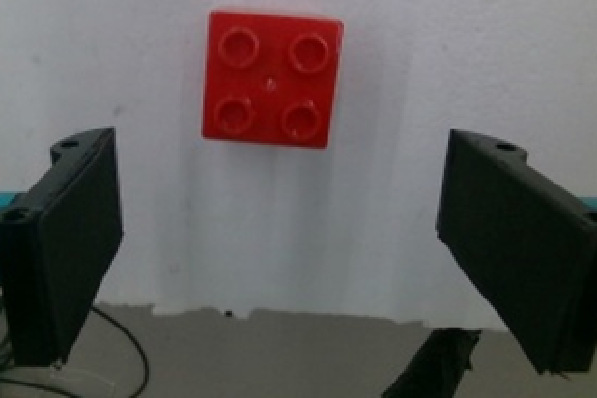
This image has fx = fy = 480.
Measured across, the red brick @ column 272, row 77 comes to 3.0 cm.
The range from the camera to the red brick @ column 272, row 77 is 11.0 cm.
